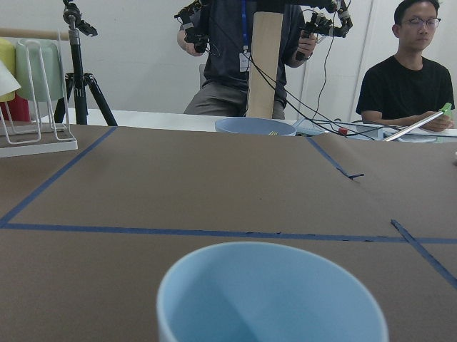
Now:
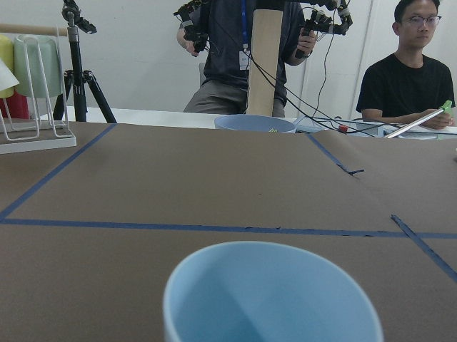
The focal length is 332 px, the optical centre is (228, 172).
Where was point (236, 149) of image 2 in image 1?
[237, 152]
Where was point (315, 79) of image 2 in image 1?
[315, 81]
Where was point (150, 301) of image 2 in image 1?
[152, 307]
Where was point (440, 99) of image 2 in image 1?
[439, 101]
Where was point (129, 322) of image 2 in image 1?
[131, 328]
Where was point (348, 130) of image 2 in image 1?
[347, 132]
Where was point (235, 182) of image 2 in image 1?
[236, 186]
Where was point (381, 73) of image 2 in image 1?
[381, 75]
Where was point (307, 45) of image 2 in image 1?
[307, 48]
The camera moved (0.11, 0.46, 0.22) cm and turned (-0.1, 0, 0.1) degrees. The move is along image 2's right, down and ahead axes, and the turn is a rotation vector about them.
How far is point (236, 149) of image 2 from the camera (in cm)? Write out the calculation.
In image 1: (237, 152)
Lens distortion: small
Corrected for the turn = (237, 152) rotated by (0.1, 0, -0.1) degrees = (237, 151)
Parallax in y = 151 − 149 = 2 px, too small to triangulate
Depth by eye ≈ 56.7 cm
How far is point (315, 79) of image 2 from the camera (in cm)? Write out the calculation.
In image 1: (315, 81)
Lens distortion: small
Corrected for the turn = (315, 81) rotated by (0.1, 0, -0.1) degrees = (315, 80)
Parallax in y = 80 − 79 = 1 px, too small to triangulate
Depth by eye ≈ 254.8 cm
